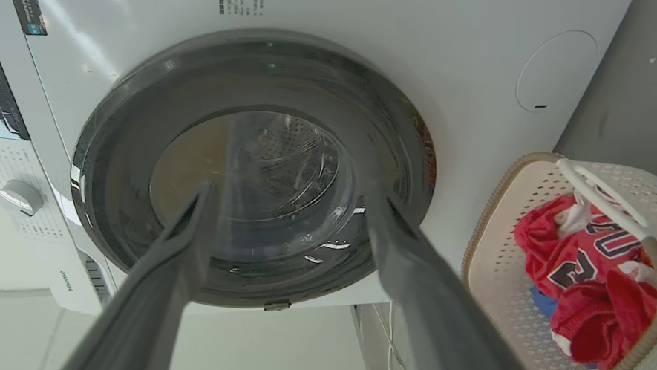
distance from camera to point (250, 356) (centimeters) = 134.4
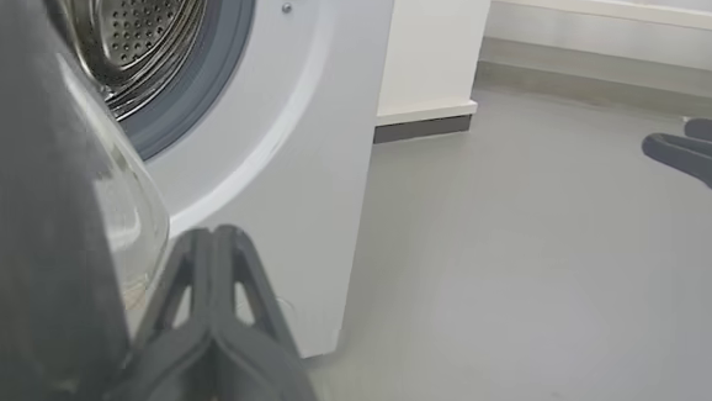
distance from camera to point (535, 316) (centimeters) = 95.1
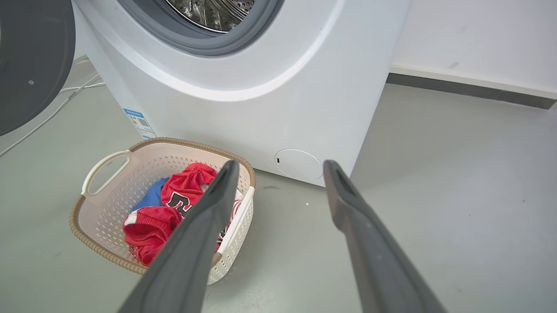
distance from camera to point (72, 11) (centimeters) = 35.1
